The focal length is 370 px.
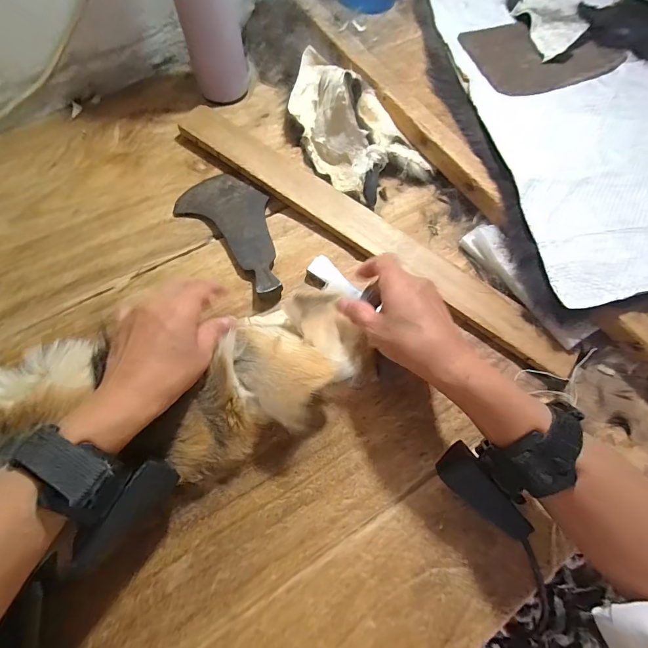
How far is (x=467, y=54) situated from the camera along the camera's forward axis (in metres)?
0.454

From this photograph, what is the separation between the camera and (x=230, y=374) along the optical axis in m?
0.290

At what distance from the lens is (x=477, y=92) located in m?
0.424

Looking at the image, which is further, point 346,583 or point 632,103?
point 632,103

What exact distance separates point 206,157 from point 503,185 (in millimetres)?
334

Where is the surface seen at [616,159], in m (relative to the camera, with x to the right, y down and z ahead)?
(0.315, -0.177, 0.393)

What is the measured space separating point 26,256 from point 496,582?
0.529 m

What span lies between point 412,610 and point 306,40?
23.67 inches

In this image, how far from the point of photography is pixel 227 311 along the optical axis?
1.174ft

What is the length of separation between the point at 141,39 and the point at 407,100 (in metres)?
0.338

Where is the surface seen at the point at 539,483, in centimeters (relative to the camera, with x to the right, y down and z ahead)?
(13.4, 9.9, 22.7)

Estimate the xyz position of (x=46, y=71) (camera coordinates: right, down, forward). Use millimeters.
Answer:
(-321, -292, 423)

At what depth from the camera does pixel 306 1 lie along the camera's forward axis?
0.477 m

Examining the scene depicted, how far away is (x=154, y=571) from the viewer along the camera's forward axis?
0.278 meters

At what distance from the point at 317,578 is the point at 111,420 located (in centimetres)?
19.6

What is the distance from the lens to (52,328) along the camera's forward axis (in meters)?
0.352

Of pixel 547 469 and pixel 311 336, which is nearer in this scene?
pixel 547 469

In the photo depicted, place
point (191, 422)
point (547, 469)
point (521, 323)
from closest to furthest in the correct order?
1. point (547, 469)
2. point (191, 422)
3. point (521, 323)

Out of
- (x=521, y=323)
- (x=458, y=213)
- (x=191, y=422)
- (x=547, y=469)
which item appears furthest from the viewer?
(x=458, y=213)

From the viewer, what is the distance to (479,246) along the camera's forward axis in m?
0.383

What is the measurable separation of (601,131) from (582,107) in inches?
1.53

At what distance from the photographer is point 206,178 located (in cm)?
42.5
